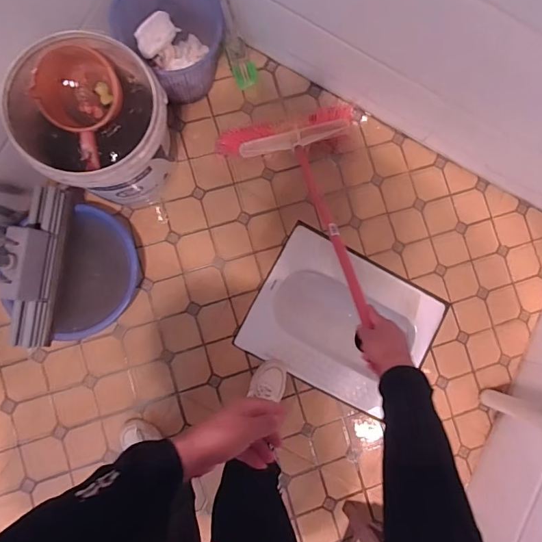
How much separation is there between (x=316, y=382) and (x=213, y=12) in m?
1.05

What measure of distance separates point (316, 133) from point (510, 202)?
0.68 m

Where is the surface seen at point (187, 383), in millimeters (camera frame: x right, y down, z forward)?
(-231, 317, 1208)

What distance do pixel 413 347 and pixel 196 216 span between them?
2.533ft

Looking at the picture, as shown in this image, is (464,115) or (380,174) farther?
(380,174)

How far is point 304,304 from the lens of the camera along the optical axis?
126.6 centimetres

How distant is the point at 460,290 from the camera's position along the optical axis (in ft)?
4.22

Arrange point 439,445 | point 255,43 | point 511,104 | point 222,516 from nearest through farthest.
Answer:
point 439,445
point 222,516
point 511,104
point 255,43

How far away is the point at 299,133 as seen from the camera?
1.17m

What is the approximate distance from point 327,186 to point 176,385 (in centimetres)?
73.4

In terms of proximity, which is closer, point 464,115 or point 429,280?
point 464,115

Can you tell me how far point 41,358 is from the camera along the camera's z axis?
1.20 meters

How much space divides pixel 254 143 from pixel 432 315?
0.75 metres

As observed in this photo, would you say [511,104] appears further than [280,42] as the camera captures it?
No

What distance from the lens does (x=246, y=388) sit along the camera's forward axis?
4.008 ft

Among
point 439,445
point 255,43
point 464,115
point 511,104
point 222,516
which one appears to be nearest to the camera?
point 439,445

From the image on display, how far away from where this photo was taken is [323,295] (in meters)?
1.27

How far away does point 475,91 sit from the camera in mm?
1064

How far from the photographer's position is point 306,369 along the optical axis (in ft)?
4.08

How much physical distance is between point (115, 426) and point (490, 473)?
1.04m

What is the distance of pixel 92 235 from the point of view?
133.6cm

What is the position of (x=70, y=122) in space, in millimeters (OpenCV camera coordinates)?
(-460, -346, 981)

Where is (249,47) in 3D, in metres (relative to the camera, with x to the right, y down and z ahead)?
(-0.062, -0.697, 1.284)
